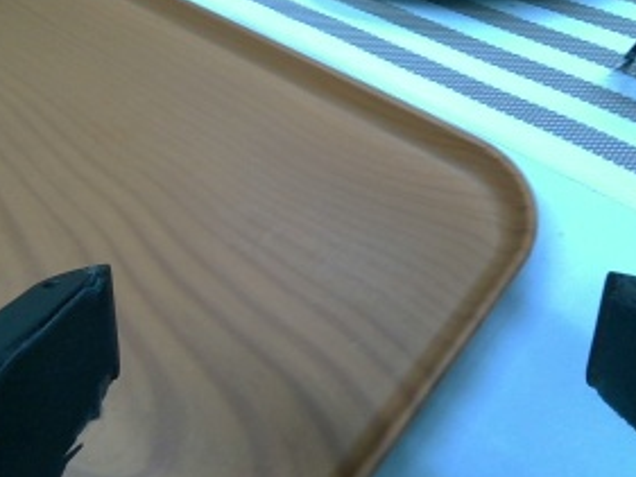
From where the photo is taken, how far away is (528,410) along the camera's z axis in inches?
5.23

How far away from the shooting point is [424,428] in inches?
5.17

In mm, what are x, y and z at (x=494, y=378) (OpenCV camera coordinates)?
(49, 39, 138)

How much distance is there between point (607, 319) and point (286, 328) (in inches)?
3.39

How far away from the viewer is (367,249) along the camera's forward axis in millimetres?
158

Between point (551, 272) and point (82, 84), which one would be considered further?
point (82, 84)

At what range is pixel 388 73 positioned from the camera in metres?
0.21

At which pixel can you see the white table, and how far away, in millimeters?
[503, 451], 128 millimeters

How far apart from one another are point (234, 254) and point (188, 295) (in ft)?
0.07

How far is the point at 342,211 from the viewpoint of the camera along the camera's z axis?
0.17 metres

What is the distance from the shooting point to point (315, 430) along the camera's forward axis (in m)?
0.13

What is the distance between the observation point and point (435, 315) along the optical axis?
14.4 centimetres

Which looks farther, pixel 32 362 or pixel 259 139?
pixel 259 139

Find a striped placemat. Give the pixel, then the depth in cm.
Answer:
(526, 77), 20.0 cm

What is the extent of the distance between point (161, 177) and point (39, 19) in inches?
5.38

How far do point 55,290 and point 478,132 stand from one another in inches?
6.24

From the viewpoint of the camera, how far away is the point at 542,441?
0.13 m

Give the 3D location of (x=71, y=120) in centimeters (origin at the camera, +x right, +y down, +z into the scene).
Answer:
(-10.4, -4.9, 20.3)

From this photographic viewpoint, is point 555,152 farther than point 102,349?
Yes

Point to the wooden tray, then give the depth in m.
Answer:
(164, 202), 0.176 m
